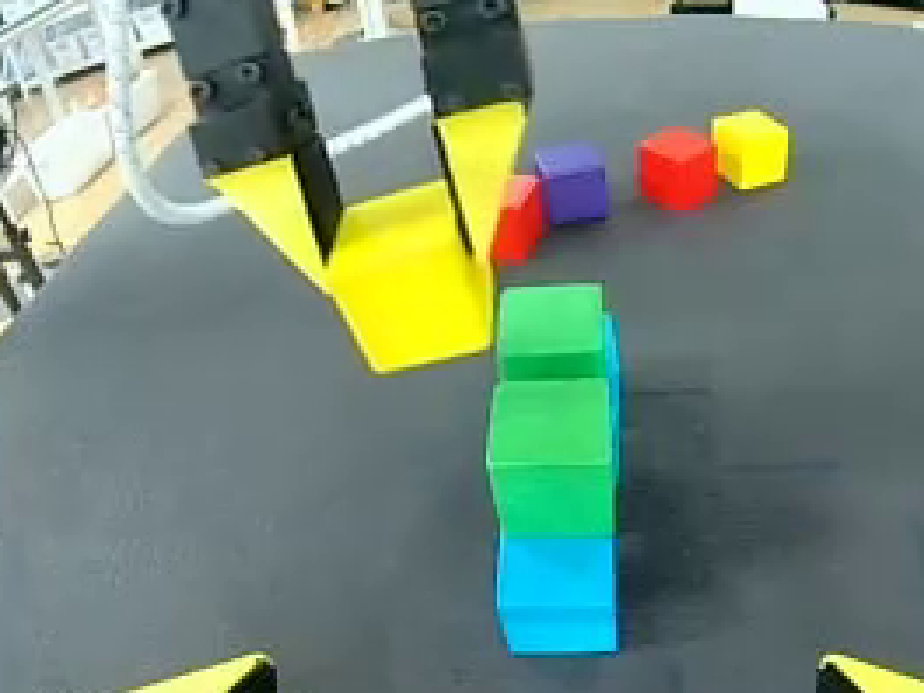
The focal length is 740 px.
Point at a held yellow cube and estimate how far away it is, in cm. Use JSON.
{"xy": [414, 278], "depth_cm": 15.6}
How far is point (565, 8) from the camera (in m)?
3.144
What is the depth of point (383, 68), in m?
0.565
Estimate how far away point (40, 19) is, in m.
2.328
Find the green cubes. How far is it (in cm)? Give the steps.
Location: (554, 453)
Opposite edges: (551, 383), (551, 533)
Span in pixels = 533 - 383 = 150 px
True span ≈ 3.8 cm
Depth = focal length × true span / span in pixels = 740 × 3.8 / 150 = 18.7 cm
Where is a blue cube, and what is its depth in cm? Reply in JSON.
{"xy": [558, 586], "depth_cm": 18.5}
